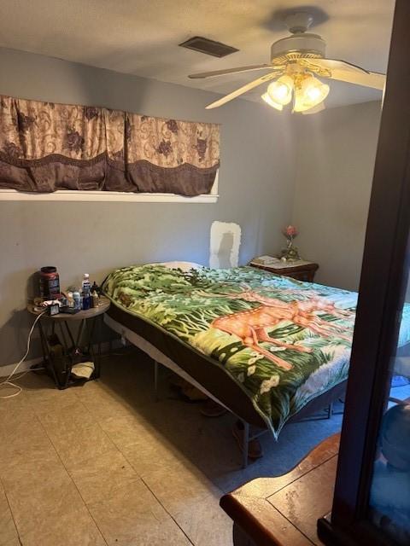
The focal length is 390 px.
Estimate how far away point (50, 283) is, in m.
2.87
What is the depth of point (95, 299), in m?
2.94
